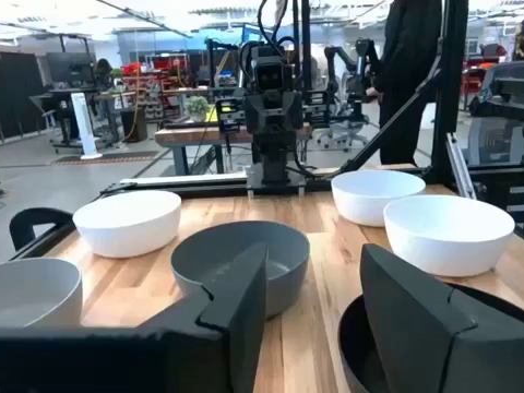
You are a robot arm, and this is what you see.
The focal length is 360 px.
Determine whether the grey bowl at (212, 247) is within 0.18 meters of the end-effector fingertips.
no
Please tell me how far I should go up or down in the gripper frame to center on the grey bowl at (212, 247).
down 0.153 meters
